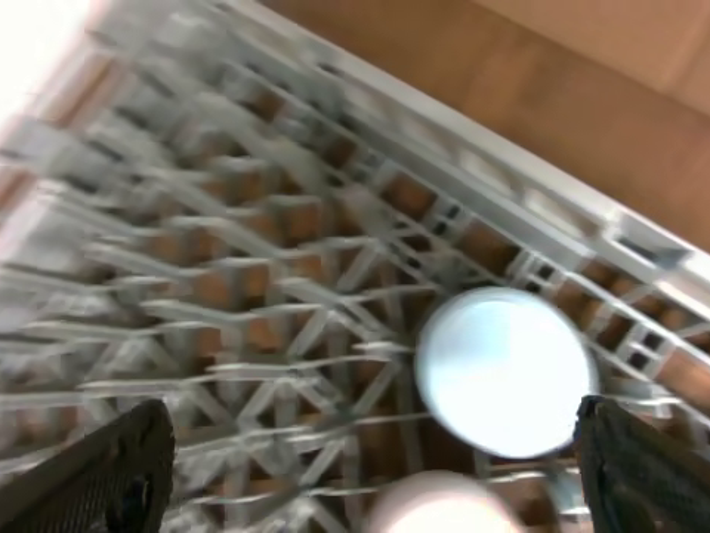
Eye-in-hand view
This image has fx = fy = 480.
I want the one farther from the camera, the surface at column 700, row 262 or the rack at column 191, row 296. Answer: I'd go with the rack at column 191, row 296.
